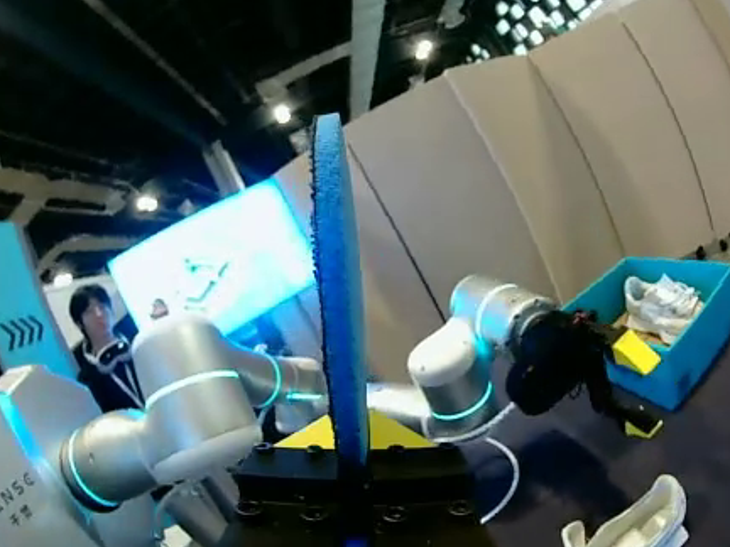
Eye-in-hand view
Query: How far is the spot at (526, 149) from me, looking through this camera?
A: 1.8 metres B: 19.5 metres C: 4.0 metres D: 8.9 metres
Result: A
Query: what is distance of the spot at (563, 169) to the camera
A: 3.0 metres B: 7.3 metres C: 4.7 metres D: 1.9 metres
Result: D
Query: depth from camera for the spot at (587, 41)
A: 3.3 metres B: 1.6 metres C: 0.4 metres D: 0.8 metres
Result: B
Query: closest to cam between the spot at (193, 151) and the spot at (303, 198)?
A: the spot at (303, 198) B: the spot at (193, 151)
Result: A
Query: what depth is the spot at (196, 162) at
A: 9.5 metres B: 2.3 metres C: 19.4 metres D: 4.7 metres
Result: D
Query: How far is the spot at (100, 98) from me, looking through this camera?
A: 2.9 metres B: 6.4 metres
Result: A
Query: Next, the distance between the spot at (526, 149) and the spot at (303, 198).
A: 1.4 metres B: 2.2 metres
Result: A
